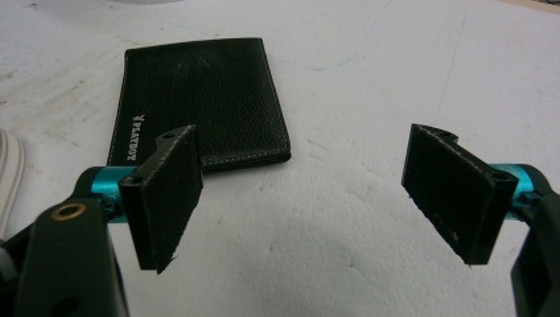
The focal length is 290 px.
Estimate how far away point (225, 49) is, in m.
0.199
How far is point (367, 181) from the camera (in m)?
0.155
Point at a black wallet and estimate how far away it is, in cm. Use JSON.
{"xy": [197, 82], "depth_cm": 18.0}
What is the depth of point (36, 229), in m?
0.060
